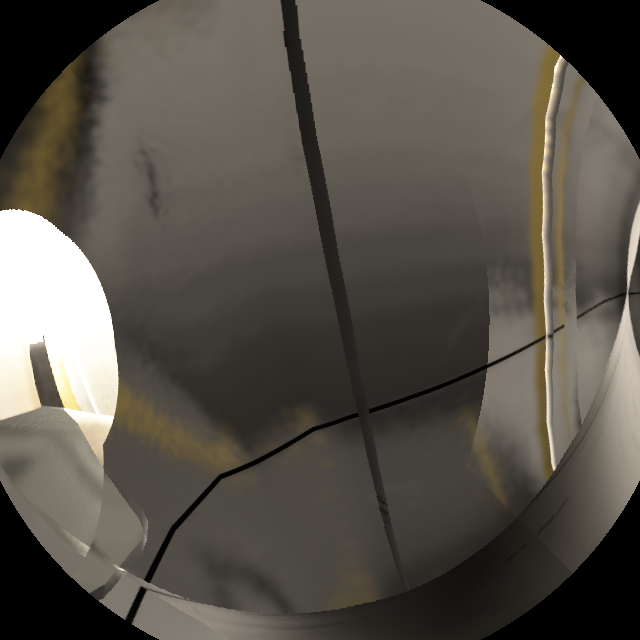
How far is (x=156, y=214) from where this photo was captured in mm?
13

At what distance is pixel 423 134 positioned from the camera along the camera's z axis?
0.02m

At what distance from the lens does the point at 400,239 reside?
2.4cm

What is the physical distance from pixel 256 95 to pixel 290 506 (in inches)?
1.95

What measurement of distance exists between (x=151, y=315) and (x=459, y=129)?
41 millimetres

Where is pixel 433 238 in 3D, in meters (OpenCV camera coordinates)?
(0.015, -0.011, 0.024)

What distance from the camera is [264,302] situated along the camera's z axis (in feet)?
0.07

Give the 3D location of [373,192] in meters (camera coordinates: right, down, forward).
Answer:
(0.006, -0.014, 0.021)

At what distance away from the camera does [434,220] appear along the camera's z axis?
0.075 feet

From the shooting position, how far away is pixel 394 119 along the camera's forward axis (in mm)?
16

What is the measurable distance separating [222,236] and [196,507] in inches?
1.09

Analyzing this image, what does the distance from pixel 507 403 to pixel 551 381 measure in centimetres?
1.3

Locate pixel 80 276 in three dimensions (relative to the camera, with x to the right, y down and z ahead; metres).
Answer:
(-4.617, -0.839, 2.227)

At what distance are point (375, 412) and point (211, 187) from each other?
0.111ft

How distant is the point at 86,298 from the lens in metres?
2.44

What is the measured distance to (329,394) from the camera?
2.7 cm

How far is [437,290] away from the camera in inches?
1.02
